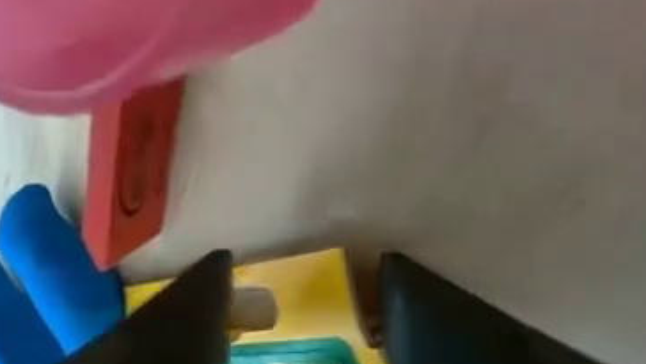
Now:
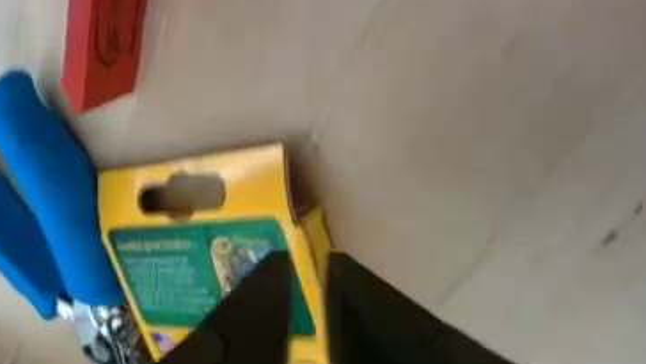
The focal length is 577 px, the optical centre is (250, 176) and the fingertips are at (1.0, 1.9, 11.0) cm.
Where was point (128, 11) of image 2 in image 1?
[154, 158]
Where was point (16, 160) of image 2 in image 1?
[34, 282]
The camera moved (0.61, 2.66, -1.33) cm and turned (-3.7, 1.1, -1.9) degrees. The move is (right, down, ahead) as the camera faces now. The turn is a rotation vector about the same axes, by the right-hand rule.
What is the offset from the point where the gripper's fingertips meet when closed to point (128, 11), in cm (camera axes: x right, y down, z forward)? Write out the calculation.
In image 1: (154, 158)
Lens distortion: small
Corrected for the turn = (154, 158) rotated by (3.7, -1.1, 1.9) degrees = (143, 117)
Shift in y = 117 − 11 = 106 px
Pixels from centre = 117 − 176 = -59 px
Depth = (focal length × move down − pixels from centre × move ahead) / shift = (577 × 2.66 − (-59) × (-1.33)) / 106 = (1534.82 − 78.47) / 106 = 1456.35 / 106 = 13.7 cm
Right of the camera = (x − centre x) × depth / focal length = (128 − 250) × 13.7 / 577 = -2.9 cm
Down from the camera = (y − centre y) × depth / focal length = (11 − 176) × 13.7 / 577 = -3.9 cm
From the fingertips = (right, down, depth) − fingertips = (-2.9, -3.9, 13.7) − (1.0, 1.9, 11.0) = (-3.9, -5.8, 2.7) cm
Between the fingers? no
